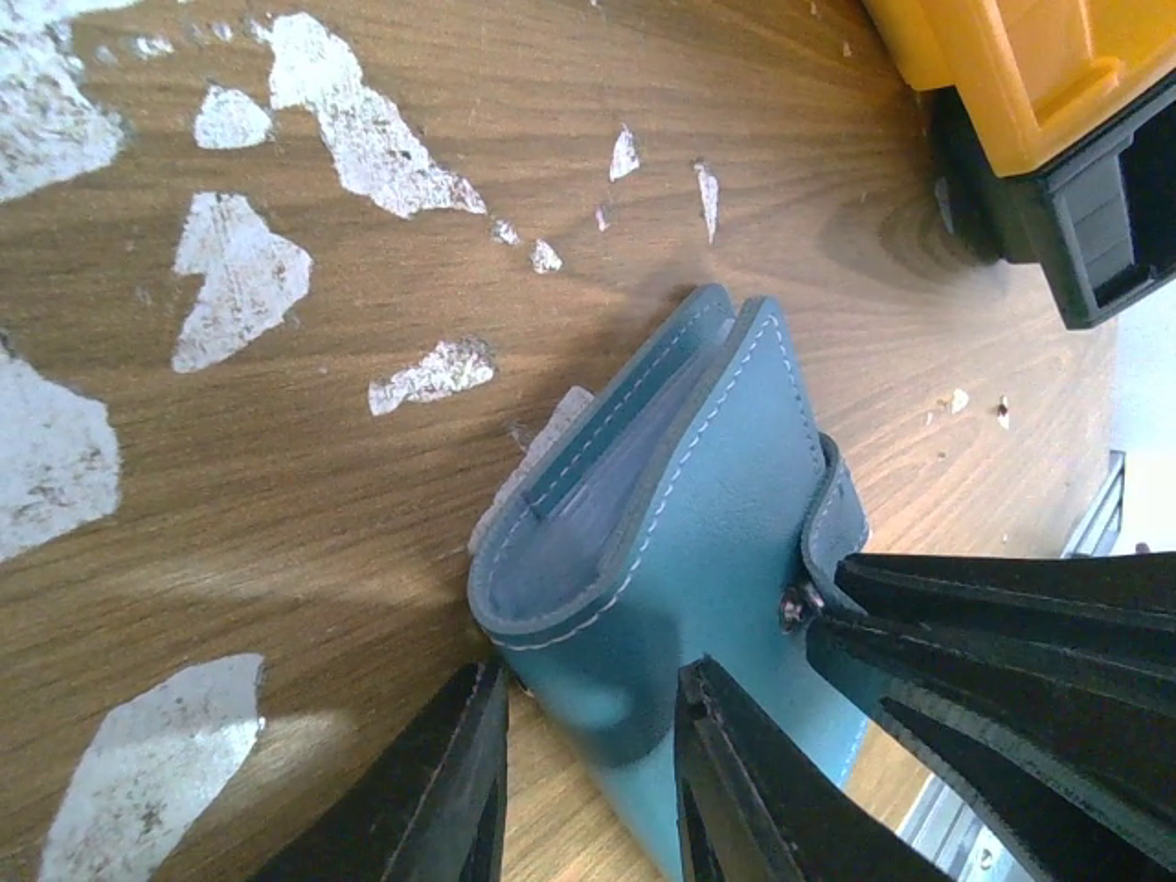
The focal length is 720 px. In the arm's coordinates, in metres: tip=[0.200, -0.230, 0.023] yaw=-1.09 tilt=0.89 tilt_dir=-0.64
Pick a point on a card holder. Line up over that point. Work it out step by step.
Card holder: pixel (644, 555)
Spot straight below the gripper: (591, 707)
Offset right in the image ≈ -0.001 m
Offset up in the image ≈ 0.022 m
Image right, in the arm's axes = (cos(yaw), sin(yaw)) = (cos(-1.09), sin(-1.09)) = (0.462, -0.887)
Image up, in the arm's axes = (-sin(yaw), cos(yaw)) = (0.887, 0.462)
Move = offset right * image right + offset up * image up = -0.001 * (0.462, -0.887) + 0.022 * (0.887, 0.462) = (0.019, 0.011) m
Goal = tip + move = (0.200, -0.230) + (0.019, 0.011) = (0.219, -0.219) m
Length of the move = sqrt(0.019^2 + 0.011^2) = 0.022 m
Lined up to begin with (within 0.02 m)? 0.022 >= 0.02, so no
